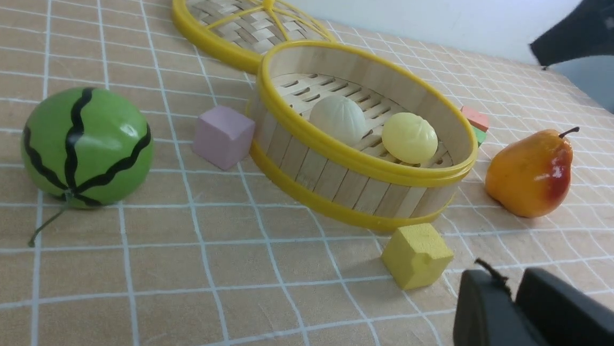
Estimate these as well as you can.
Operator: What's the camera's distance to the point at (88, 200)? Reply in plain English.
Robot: Relative to the camera, the point at (88, 200) sits at a depth of 0.297 m.
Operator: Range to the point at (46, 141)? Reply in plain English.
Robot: The distance from the camera to the point at (46, 141) is 0.278 m.
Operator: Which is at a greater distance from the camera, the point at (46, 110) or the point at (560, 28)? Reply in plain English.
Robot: Between the point at (46, 110) and the point at (560, 28), the object deeper in the scene is the point at (560, 28).
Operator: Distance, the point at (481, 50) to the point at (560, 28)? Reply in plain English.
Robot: Measured in 3D, the distance from the point at (481, 50) to the point at (560, 28) is 0.632 m.
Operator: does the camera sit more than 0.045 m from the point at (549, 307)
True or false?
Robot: True
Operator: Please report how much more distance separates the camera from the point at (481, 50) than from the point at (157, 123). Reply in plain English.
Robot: The distance from the camera to the point at (481, 50) exceeds that to the point at (157, 123) by 0.570 m.
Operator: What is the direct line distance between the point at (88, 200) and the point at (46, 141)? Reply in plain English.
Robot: The actual distance between the point at (88, 200) and the point at (46, 141) is close to 0.042 m.
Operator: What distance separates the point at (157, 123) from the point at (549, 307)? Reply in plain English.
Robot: The direct distance between the point at (157, 123) and the point at (549, 307) works out to 0.378 m.
